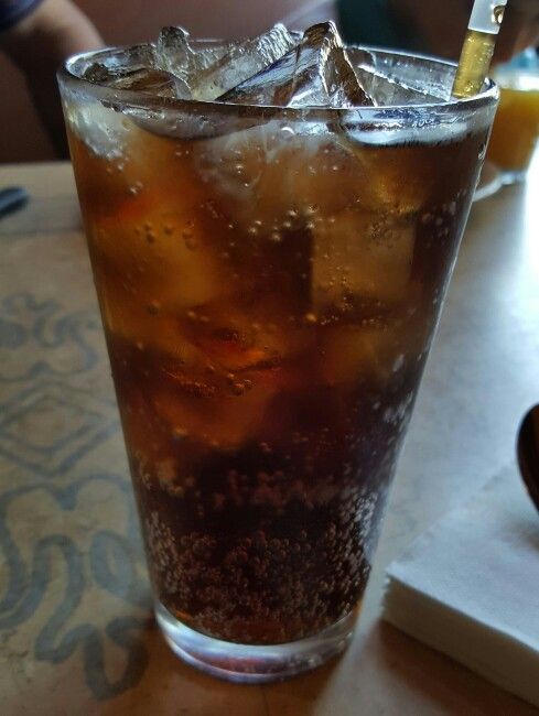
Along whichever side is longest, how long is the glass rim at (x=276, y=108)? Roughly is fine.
Somewhere around 4 in.
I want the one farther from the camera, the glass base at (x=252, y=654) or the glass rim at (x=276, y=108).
The glass base.
